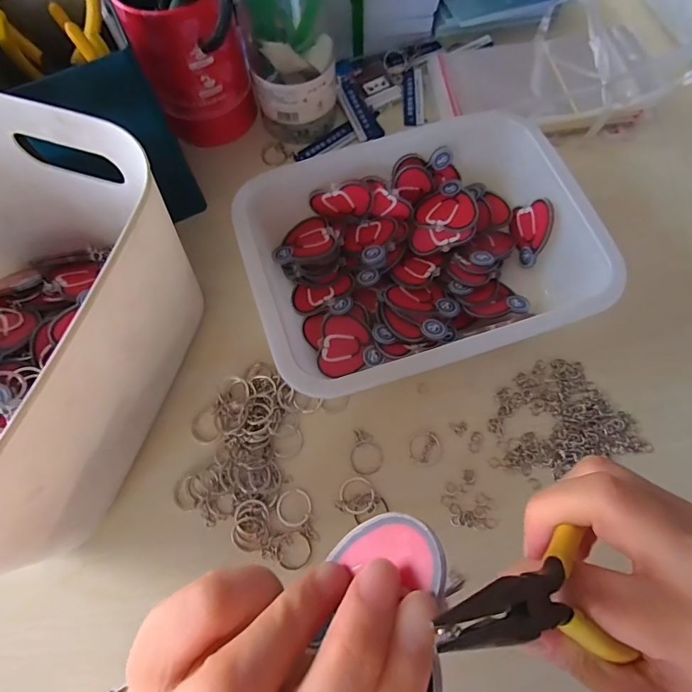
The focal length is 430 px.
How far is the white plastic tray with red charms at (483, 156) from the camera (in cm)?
33.6
